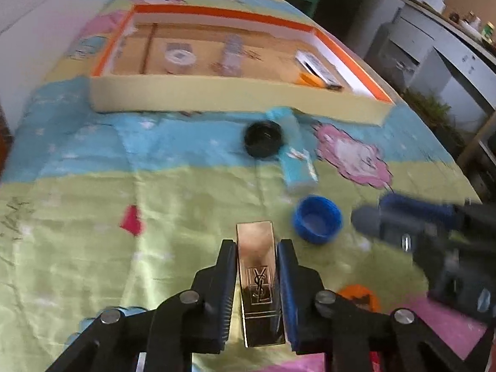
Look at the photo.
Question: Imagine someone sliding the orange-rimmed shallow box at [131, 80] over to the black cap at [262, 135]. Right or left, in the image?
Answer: right

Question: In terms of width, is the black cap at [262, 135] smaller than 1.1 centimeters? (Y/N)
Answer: N

